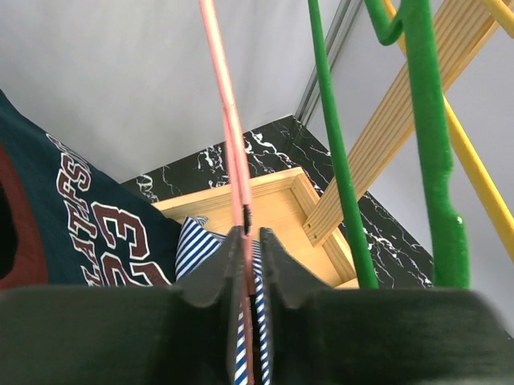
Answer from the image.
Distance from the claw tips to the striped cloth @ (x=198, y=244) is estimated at 27.9 cm.
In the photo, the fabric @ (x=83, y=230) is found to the left of the gripper.
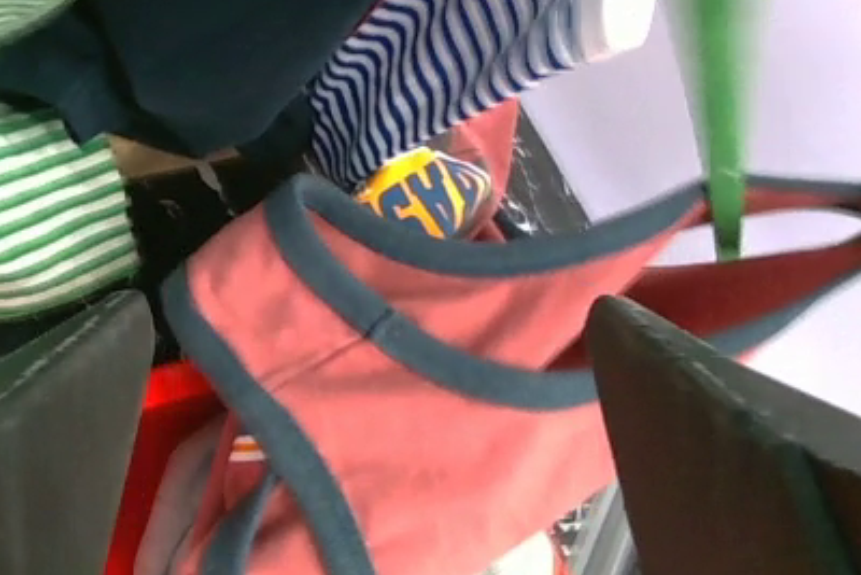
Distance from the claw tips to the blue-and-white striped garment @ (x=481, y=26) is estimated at 15.8 cm.
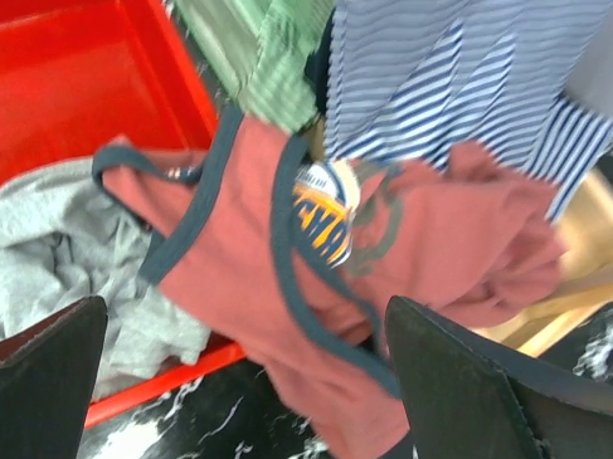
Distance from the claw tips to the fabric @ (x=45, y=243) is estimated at 32.0 cm.
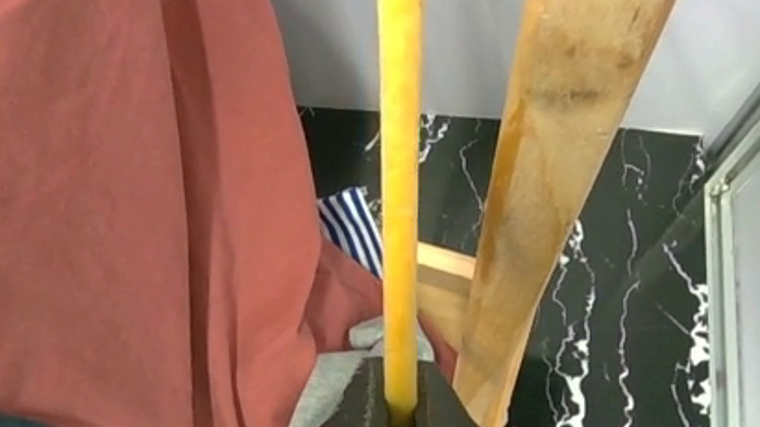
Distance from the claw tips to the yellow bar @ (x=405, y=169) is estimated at 6.3 cm.
